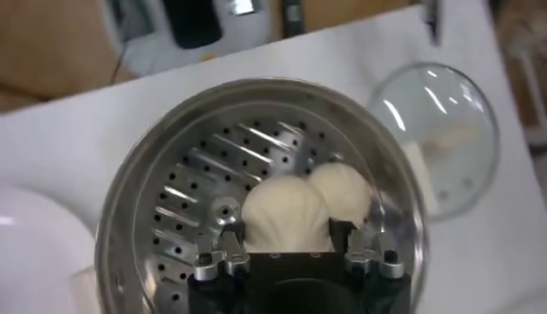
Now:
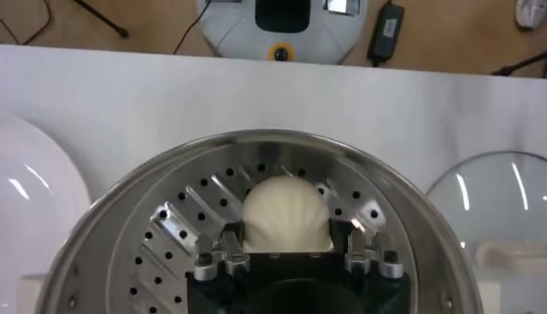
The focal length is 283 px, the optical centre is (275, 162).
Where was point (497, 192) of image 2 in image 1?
[416, 101]
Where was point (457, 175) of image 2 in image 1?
[385, 101]
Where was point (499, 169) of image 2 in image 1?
[411, 85]
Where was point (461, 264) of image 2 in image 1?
[384, 133]
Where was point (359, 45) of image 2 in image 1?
[273, 33]
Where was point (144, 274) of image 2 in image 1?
[164, 251]
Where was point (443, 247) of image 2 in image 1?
[368, 127]
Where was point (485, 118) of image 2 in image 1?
[384, 49]
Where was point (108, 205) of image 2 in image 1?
[120, 184]
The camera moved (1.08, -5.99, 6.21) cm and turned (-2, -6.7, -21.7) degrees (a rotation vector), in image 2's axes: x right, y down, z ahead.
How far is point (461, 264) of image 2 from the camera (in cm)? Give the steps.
In image 1: (384, 133)
Lens distortion: small
Without the rotation = (384, 133) rotated by (2, 6.7, 21.7) degrees = (429, 173)
Parallax in y = 173 − 264 = -91 px
Pixels from centre = 173 − 162 = 11 px
Depth = (focal length × move down − pixels from centre × move ahead) ÷ parallax = (283 × (-5.99) − 11 × 6.21) ÷ (-91) = (-1695.17 − 68.31) ÷ (-91) = -1763.48 ÷ (-91) = 19.4 cm
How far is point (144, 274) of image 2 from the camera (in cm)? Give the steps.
In image 1: (164, 251)
Lens distortion: small
Without the rotation = (164, 251) rotated by (2, 6.7, 21.7) degrees = (179, 198)
Parallax in y = 198 − 274 = -76 px
Pixels from centre = 198 − 162 = 36 px
Depth = (focal length × move down − pixels from centre × move ahead) ÷ parallax = (283 × (-5.99) − 36 × 6.21) ÷ (-76) = (-1695.17 − 223.56) ÷ (-76) = -1918.73 ÷ (-76) = 25.2 cm
